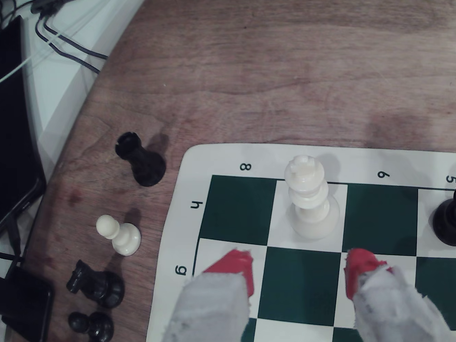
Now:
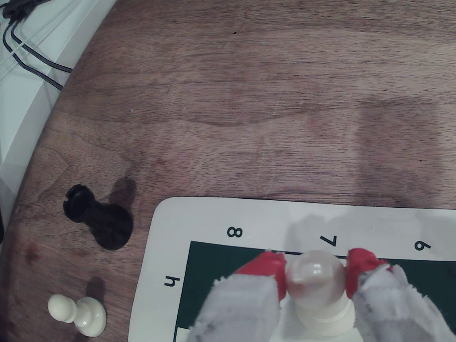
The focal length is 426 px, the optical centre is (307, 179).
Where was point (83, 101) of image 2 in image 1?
[121, 79]
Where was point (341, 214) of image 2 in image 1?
[324, 153]
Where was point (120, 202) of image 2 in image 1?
[156, 151]
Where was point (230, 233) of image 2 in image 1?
[242, 168]
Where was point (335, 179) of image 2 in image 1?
[319, 130]
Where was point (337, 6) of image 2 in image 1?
[323, 7]
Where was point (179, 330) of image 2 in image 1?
[201, 240]
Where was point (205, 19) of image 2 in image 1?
[221, 17]
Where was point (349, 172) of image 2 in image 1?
[330, 124]
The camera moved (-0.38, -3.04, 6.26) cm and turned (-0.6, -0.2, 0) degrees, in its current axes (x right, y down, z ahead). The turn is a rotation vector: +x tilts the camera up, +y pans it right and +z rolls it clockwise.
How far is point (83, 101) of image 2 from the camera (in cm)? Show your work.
In image 1: (121, 79)
Lens distortion: too large to triangulate
Estimated depth ≈ 21.2 cm
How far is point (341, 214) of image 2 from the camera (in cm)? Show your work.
In image 1: (324, 153)
Lens distortion: small
Corrected for the turn = (324, 153) rotated by (0.6, 0.2, 0) degrees = (326, 149)
Shift in y = 149 - 214 = -65 px
Pixels from centre = 149 - 179 = -30 px
Depth = (focal length × move down - pixels from centre × move ahead) / shift = (426 × (-3.04) - (-30) × 6.26) / (-65) = (-1295.04 - (-187.8)) / (-65) = -1107.24 / (-65) = 17.0 cm
